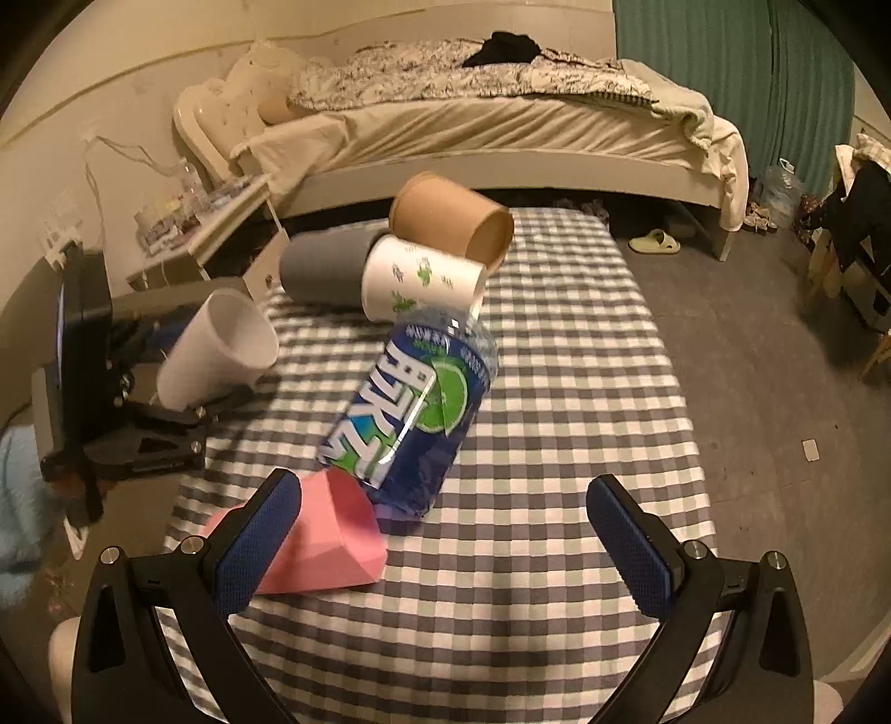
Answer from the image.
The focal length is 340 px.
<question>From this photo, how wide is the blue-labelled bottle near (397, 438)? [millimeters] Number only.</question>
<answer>60</answer>
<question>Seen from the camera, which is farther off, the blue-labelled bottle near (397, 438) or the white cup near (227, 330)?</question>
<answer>white cup</answer>
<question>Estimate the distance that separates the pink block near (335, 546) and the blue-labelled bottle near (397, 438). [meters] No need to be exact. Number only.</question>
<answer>0.06</answer>
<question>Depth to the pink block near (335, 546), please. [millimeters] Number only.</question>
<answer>127</answer>
